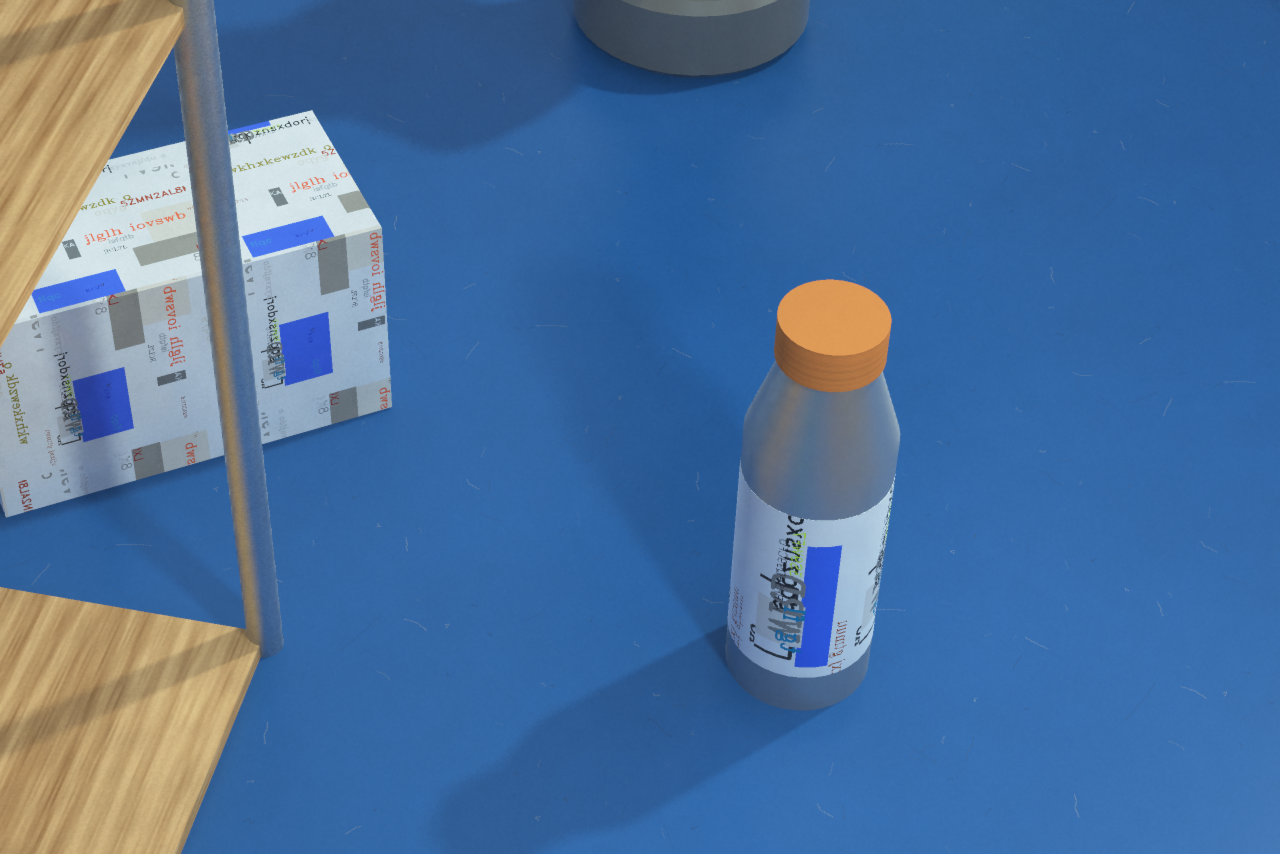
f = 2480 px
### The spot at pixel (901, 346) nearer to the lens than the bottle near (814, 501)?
no

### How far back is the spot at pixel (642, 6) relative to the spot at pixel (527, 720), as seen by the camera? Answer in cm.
Looks like 20.7 cm.

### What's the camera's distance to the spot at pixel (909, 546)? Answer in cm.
Depth: 77.7 cm.

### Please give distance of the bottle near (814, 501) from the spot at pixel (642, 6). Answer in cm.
They're about 32.1 cm apart.

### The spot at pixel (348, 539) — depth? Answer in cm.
Maybe 77.2 cm.

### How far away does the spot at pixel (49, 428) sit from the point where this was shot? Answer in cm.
Its depth is about 75.7 cm.

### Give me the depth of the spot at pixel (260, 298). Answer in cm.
It's about 75.9 cm away.

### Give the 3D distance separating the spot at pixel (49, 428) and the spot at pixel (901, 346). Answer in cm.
~28.5 cm

